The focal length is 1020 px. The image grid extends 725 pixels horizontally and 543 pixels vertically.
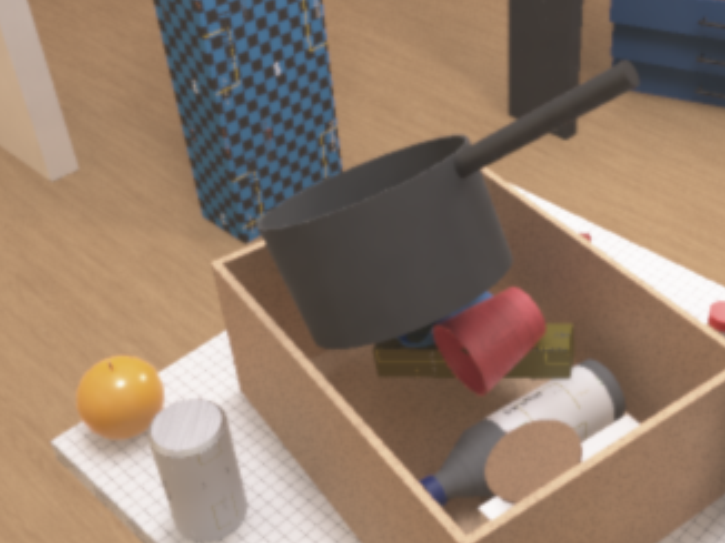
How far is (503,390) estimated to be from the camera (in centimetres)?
104.0

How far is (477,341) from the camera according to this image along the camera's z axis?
35.41 inches

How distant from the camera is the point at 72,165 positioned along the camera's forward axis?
2744 millimetres

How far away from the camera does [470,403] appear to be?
3.381 feet

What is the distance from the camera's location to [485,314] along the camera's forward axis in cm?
91.7

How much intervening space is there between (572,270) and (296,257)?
11.62 inches

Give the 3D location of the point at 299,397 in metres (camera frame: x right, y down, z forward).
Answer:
(-0.054, 0.110, 0.901)

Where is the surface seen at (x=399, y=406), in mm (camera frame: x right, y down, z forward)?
(38, 137, 1038)

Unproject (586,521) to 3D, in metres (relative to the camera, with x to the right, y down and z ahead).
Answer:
(0.174, 0.196, 0.783)

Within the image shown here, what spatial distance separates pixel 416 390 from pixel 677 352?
0.930 ft

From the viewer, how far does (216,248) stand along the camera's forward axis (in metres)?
2.449

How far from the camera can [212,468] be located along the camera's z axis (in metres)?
0.880

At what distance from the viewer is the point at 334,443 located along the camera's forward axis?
0.865 metres

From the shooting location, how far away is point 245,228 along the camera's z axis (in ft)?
7.945
